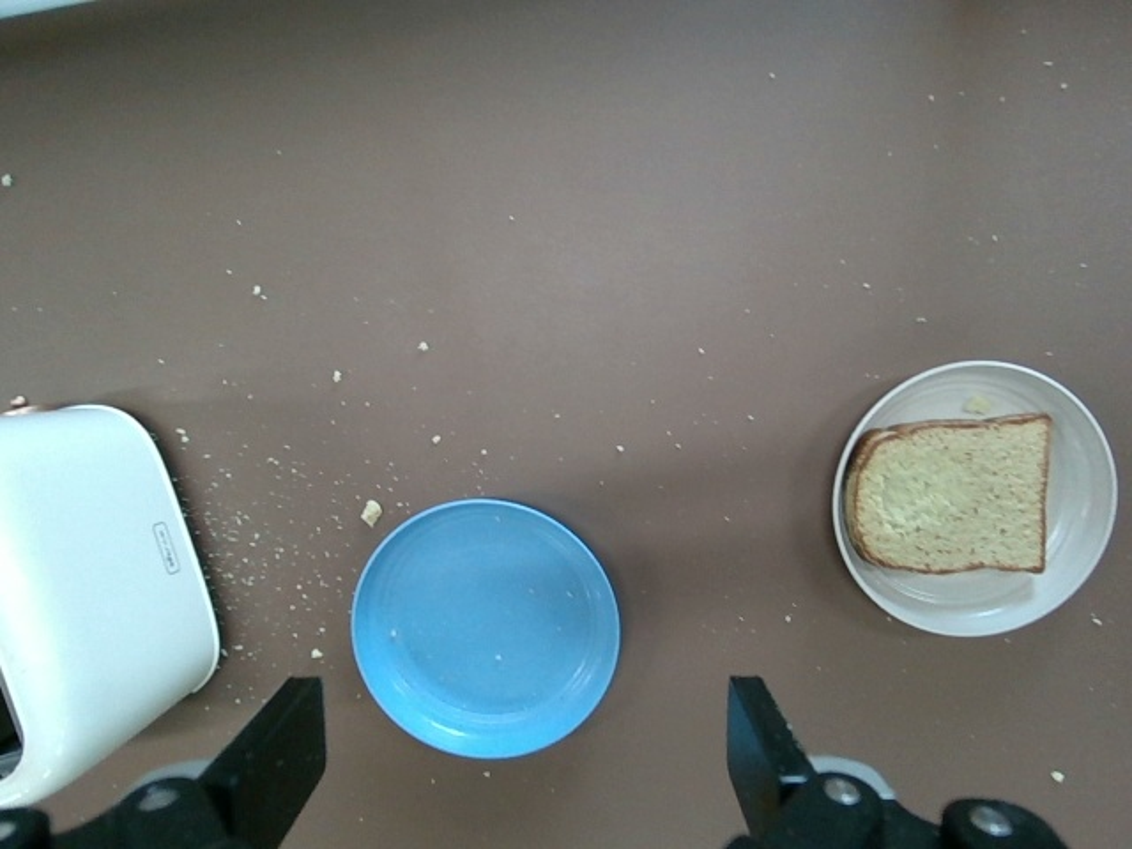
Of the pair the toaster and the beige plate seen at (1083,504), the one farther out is the beige plate.
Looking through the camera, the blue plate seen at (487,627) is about 51.9 cm away.
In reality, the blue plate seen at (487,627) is 19.8 cm wide.
